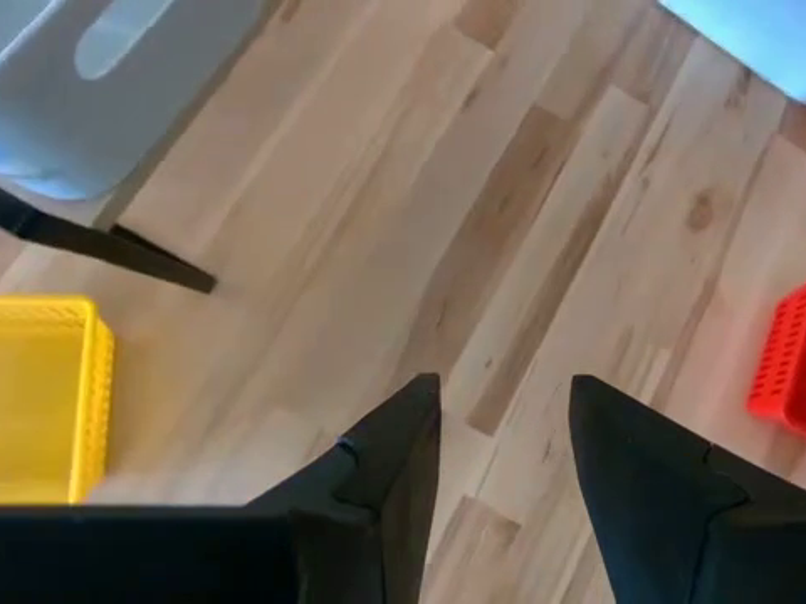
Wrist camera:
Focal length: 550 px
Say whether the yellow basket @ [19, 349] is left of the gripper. yep
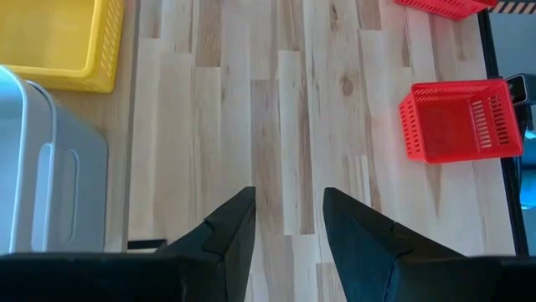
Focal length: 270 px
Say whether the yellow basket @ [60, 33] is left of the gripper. yep
